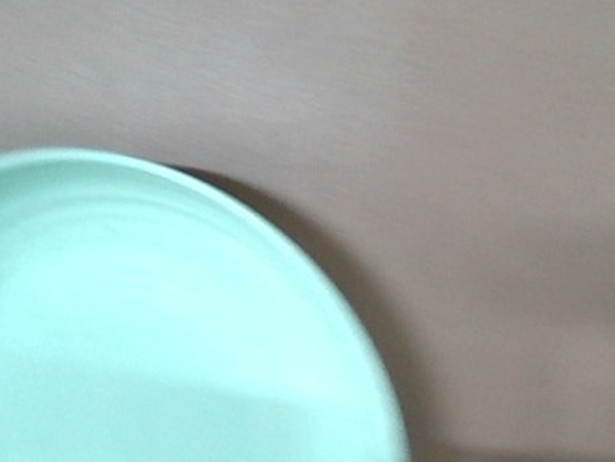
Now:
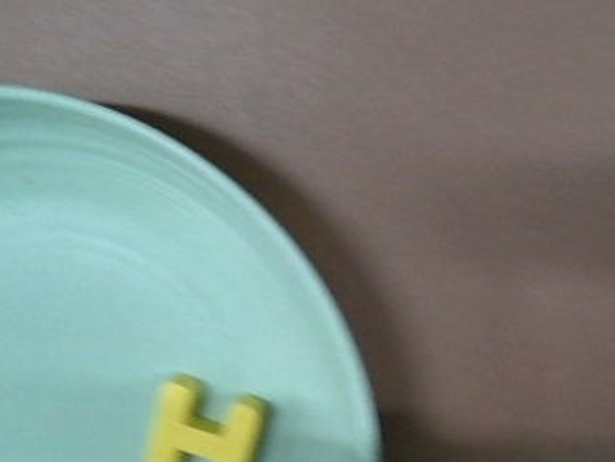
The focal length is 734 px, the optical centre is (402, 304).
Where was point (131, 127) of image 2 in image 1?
[205, 193]
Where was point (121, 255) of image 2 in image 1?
[187, 300]
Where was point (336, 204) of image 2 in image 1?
[381, 267]
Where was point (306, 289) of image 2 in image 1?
[350, 343]
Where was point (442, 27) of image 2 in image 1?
[484, 117]
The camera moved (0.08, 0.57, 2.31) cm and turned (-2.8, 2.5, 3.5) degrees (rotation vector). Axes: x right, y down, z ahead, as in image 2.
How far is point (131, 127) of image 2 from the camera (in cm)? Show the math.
Same point in image 1: (205, 193)
Lens distortion: small
Corrected for the turn = (205, 193) rotated by (2.8, -2.5, -3.5) degrees = (161, 168)
Parallax in y = 168 - 127 = 41 px
Pixels from centre = 168 - 304 = -136 px
Depth = (focal length × move down - pixels from centre × move ahead) / parallax = (734 × 0.57 - (-136) × 2.31) / 41 = (418.38 - (-314.16)) / 41 = 732.54 / 41 = 17.9 cm
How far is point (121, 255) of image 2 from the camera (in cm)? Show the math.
Same point in image 1: (187, 300)
Lens distortion: small
Corrected for the turn = (187, 300) rotated by (2.8, -2.5, -3.5) degrees = (151, 278)
Parallax in x = 151 - 121 = 30 px
Pixels from centre = 151 - 402 = -251 px
Depth = (focal length × move right - pixels from centre × move ahead) / parallax = (734 × 0.08 - (-251) × 2.31) / 30 = (58.72 - (-579.81)) / 30 = 638.53 / 30 = 21.3 cm
